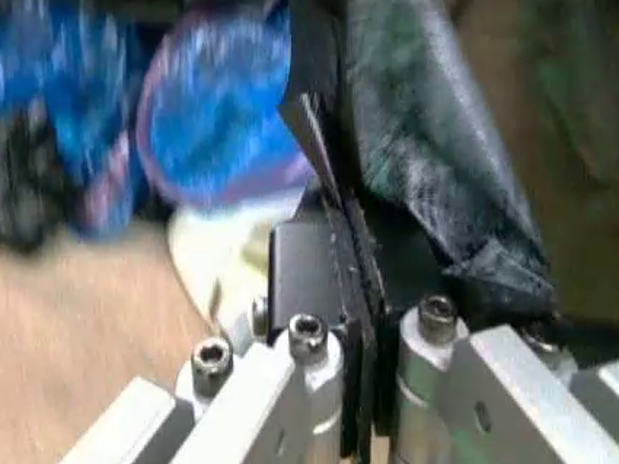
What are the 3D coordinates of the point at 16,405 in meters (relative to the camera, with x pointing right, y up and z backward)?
(-0.237, -0.105, -0.369)

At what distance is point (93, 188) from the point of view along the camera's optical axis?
52.8 centimetres

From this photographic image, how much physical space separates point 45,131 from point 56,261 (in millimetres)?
111

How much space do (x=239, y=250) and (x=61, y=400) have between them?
0.709 feet

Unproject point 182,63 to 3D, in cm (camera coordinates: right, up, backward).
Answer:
(-15.1, 15.1, -54.5)

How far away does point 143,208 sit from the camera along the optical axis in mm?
567

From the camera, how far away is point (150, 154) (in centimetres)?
53.0

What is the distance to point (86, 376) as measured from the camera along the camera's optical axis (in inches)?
16.44

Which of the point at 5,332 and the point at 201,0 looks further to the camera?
the point at 201,0

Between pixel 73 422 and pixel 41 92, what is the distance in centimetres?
29.3

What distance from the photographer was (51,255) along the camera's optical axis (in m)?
0.487

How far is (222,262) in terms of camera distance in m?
0.536

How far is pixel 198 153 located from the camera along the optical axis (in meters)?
0.545

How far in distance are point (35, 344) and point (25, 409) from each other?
5.5 cm

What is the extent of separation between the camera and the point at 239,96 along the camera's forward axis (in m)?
0.566

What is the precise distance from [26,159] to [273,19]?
30.9cm

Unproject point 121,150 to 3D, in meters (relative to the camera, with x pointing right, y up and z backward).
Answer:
(-0.226, 0.073, -0.549)

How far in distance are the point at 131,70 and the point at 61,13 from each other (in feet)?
0.290

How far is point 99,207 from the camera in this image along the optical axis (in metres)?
0.530
